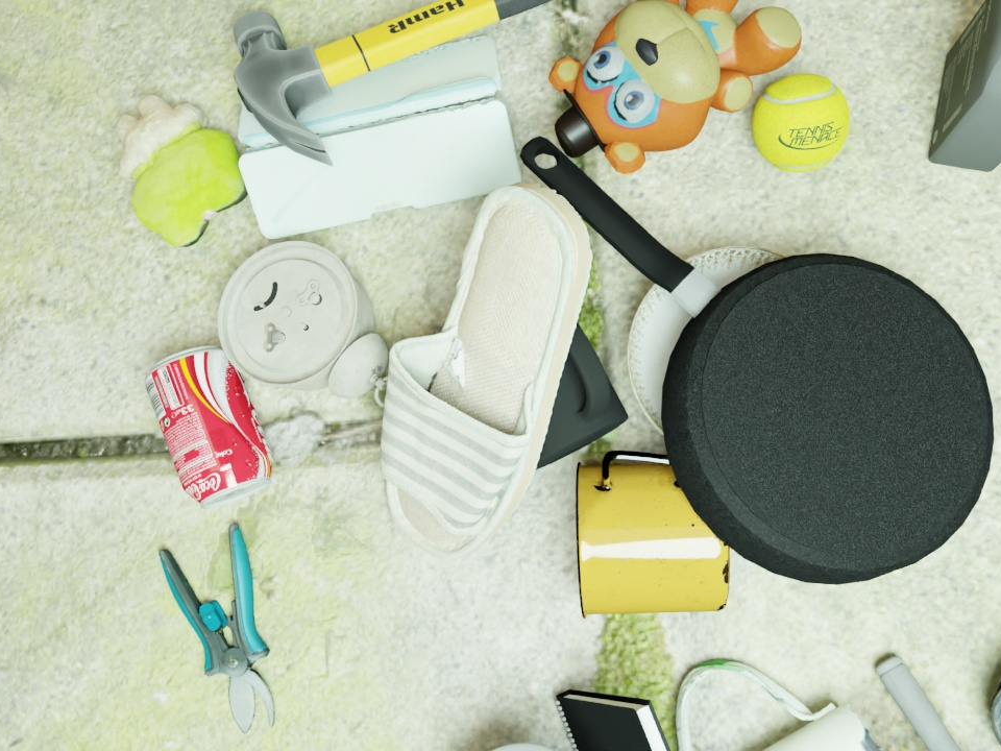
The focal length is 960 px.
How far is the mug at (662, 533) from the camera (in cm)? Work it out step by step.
Edge pixels: (649, 453), (649, 613)
True size ≈ 10.3 cm
Size in pixels = 613 − 453 = 160 px
Depth = focal length × true size ÷ size in pixels = 960 × 10.3 ÷ 160 = 61.8 cm
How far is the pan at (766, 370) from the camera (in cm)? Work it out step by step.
Edge pixels: (546, 138), (752, 561)
True size ≈ 28.9 cm
Size in pixels = √((752 − 546)² + (561 − 138)²) = 470 px
Depth = focal length × true size ÷ size in pixels = 960 × 28.9 ÷ 470 = 59.0 cm
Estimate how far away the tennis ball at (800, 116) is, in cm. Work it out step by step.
Edge pixels: (751, 122), (850, 122)
True size ≈ 6.8 cm
Size in pixels = 850 − 751 = 99 px
Depth = focal length × true size ÷ size in pixels = 960 × 6.8 ÷ 99 = 65.9 cm
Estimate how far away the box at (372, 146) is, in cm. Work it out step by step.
Edge pixels: (239, 173), (508, 112)
True size ≈ 20.3 cm
Size in pixels = √((508 − 239)² + (173 − 112)²) = 276 px
Depth = focal length × true size ÷ size in pixels = 960 × 20.3 ÷ 276 = 70.6 cm
